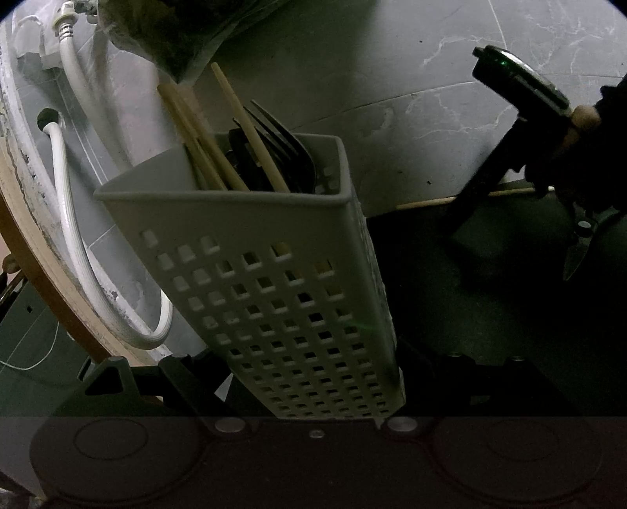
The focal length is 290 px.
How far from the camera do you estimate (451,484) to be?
38mm

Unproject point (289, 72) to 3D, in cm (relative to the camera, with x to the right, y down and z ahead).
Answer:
(-6.7, -44.7, 56.2)

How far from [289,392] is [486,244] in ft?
0.774

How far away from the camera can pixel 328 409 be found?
0.133m

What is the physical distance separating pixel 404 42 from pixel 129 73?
2.327 ft

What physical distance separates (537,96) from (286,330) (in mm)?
246

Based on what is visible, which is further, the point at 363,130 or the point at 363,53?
the point at 363,130

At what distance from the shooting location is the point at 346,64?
0.535m

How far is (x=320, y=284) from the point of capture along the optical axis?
91 millimetres

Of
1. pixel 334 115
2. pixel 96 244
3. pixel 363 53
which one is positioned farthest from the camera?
pixel 96 244

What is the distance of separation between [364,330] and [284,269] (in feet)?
0.124

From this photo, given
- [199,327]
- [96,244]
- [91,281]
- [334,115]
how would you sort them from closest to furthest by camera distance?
[199,327] → [91,281] → [334,115] → [96,244]

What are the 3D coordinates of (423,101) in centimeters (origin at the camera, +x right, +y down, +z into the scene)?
(23.7, -37.7, 56.0)

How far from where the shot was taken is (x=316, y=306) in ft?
0.316

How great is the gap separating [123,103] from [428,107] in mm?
811

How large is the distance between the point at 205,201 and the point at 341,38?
0.649m

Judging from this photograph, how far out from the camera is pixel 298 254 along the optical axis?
0.278 feet

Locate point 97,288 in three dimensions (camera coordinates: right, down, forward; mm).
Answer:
(-405, 38, 426)

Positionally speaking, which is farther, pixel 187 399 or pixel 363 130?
pixel 363 130

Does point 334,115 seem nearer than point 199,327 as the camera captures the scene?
No

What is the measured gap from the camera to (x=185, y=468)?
0.042m

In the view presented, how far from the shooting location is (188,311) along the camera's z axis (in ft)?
0.324

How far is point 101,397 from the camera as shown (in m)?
0.062
